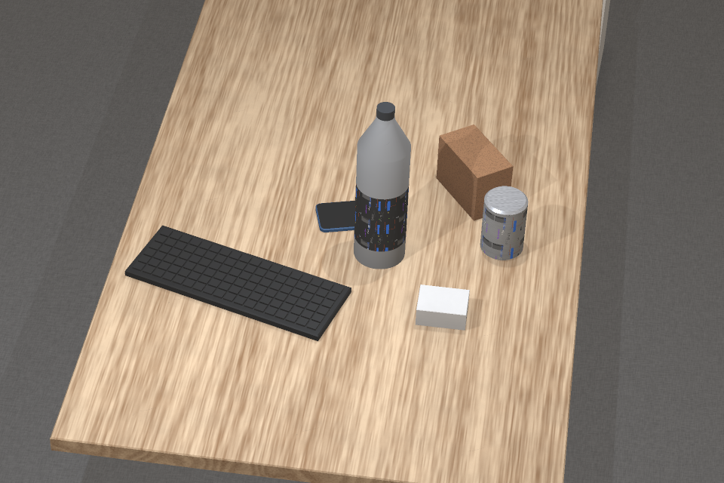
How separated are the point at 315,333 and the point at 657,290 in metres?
1.24

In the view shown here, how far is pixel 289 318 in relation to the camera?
315.3cm

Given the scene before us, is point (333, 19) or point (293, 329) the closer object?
point (293, 329)

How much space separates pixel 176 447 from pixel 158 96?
5.854 feet

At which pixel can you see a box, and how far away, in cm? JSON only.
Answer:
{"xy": [470, 168], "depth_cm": 332.4}

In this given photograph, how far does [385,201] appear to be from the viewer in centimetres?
317.2

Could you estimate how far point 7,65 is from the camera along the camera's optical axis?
15.357 feet

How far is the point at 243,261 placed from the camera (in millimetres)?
3252

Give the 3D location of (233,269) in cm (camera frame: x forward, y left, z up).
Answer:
(323.6, 21.5, -4.7)

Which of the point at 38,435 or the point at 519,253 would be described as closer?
the point at 519,253

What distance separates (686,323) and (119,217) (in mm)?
1257

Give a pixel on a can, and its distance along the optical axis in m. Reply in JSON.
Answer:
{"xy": [504, 223], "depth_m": 3.237}

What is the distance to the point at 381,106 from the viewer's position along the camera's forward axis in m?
3.10

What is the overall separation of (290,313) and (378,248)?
197 mm

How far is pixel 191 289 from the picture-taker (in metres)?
3.20

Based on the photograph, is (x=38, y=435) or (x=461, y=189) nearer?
(x=461, y=189)

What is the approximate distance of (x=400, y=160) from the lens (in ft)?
10.25

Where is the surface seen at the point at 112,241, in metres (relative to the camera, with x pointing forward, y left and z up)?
(4.215, 0.544, 0.001)

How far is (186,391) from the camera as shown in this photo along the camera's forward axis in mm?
3046
